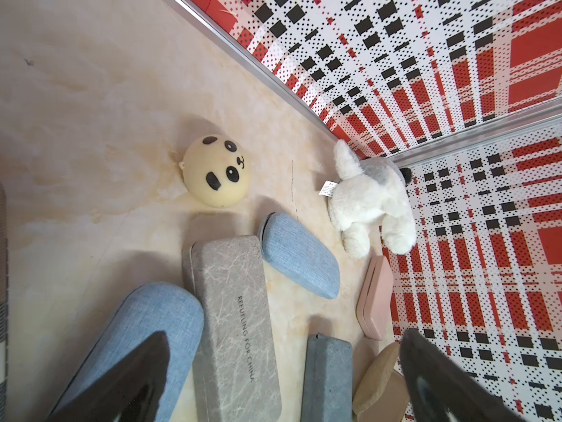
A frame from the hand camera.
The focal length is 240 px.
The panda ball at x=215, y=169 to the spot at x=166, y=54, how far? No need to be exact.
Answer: about 13 centimeters
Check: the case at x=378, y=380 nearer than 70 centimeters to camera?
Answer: yep
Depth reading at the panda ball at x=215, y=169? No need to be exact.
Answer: about 21 centimeters
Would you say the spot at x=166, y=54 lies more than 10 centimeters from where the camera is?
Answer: yep
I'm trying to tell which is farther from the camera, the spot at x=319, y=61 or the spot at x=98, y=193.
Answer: the spot at x=319, y=61
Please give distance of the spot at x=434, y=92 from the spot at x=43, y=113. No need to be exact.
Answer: about 58 centimeters
